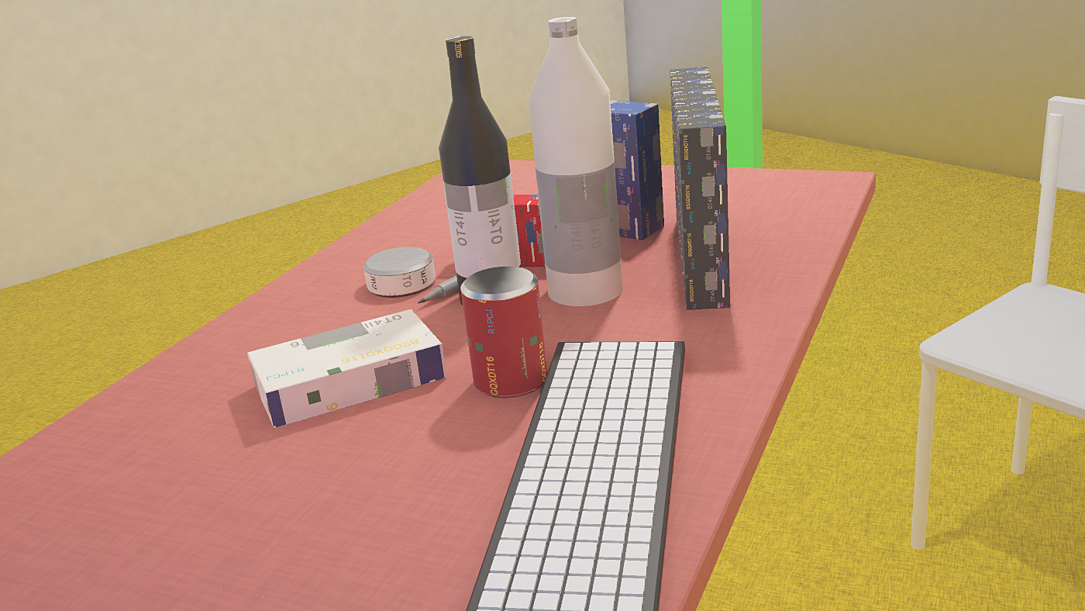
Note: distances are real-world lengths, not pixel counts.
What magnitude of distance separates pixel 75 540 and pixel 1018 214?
3.61 m

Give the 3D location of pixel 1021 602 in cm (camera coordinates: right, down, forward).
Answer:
(90.8, 56.3, 197.2)

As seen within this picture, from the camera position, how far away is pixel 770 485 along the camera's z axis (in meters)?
2.39

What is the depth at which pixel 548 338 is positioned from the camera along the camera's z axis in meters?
1.11

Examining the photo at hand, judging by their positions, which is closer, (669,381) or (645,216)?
(669,381)

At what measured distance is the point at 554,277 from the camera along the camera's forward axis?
1.18m

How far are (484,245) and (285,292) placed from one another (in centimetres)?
29.8

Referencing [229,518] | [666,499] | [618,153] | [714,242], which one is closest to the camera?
[666,499]

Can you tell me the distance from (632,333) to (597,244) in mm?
114

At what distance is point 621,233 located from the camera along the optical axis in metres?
1.36

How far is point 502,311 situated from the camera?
0.96m

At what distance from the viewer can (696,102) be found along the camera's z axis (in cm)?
115.2

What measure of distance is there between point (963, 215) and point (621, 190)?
2841 mm

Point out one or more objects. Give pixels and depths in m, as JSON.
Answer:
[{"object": "box", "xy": [346, 367], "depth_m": 1.009}, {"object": "can", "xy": [399, 272], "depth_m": 1.239}]

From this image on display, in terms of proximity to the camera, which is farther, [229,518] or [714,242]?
[714,242]

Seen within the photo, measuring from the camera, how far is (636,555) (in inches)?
29.27

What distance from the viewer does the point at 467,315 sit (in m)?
0.98

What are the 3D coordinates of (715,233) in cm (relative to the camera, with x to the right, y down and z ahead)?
(18.4, -7.7, 110.5)
